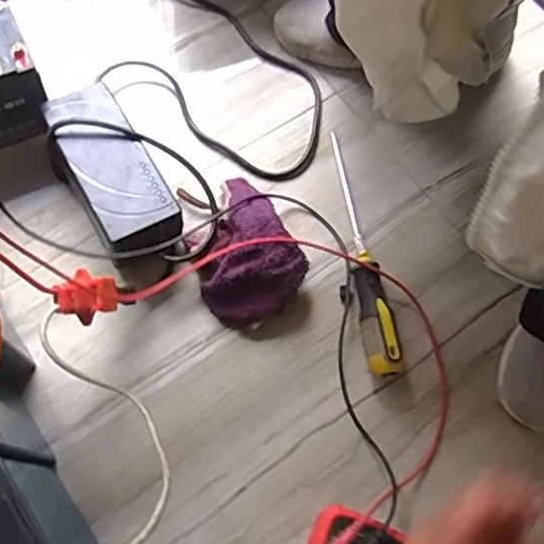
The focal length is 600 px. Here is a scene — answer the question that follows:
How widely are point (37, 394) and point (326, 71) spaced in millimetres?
448

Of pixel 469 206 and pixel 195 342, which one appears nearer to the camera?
pixel 195 342

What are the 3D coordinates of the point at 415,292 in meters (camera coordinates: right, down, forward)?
(0.135, 0.020, 0.588)

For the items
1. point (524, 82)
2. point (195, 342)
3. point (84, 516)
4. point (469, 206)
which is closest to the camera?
point (84, 516)

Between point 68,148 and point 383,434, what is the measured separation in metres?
0.379

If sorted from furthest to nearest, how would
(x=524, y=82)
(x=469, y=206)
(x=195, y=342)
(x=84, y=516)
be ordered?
(x=524, y=82)
(x=469, y=206)
(x=195, y=342)
(x=84, y=516)

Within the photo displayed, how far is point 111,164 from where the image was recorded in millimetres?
532

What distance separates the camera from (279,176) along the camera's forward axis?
24.23 inches

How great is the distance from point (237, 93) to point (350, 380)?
325mm

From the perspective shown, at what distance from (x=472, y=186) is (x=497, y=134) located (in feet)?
0.275

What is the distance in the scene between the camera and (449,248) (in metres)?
0.611

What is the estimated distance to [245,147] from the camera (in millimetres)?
628

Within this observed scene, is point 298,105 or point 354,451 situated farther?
point 298,105

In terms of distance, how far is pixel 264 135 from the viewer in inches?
24.97

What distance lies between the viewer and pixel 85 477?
19.58 inches

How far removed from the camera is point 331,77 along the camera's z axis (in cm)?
66.5

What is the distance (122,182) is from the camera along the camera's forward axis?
526mm

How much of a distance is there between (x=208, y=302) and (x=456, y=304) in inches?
9.27

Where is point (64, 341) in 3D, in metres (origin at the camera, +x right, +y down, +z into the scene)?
(-0.188, 0.063, 0.535)

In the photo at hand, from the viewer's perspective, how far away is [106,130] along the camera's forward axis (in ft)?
1.793

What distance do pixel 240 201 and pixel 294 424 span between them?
209mm

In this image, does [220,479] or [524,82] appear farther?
[524,82]

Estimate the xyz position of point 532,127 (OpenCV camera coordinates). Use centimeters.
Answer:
(10.1, -5.6, 24.5)
